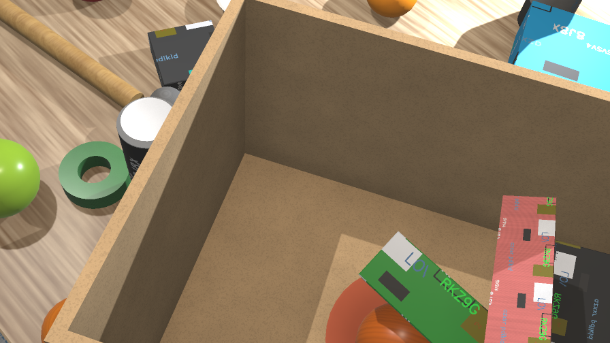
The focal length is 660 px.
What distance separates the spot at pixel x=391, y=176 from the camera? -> Close to 65.0 cm.
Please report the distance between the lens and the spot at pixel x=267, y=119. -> Looks like 63.7 cm.
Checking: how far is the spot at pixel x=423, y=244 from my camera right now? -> Estimated at 65.6 cm.
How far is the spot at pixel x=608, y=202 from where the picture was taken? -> Estimated at 58.0 cm.
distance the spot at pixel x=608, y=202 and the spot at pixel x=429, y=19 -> That's roughly 34.9 cm.
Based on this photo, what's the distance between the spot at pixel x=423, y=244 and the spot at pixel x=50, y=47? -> Close to 45.4 cm.
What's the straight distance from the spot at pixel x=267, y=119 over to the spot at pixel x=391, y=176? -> Around 13.4 cm, point to point.
